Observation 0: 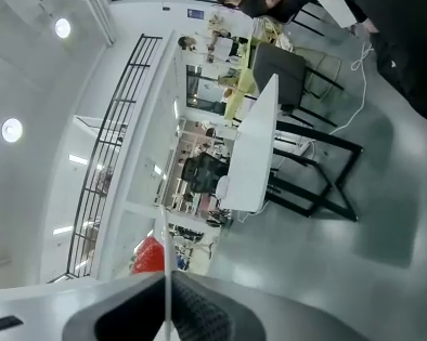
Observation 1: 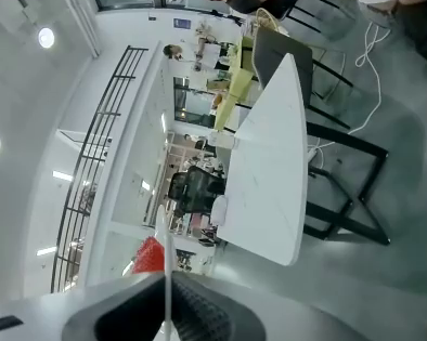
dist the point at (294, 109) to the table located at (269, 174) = 0.22 metres
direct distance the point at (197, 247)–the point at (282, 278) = 2.21 metres
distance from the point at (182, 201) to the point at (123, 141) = 2.65 metres
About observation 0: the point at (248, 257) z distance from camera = 2.07 metres
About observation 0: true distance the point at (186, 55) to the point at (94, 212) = 6.19 metres
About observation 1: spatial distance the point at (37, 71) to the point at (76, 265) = 5.51 metres
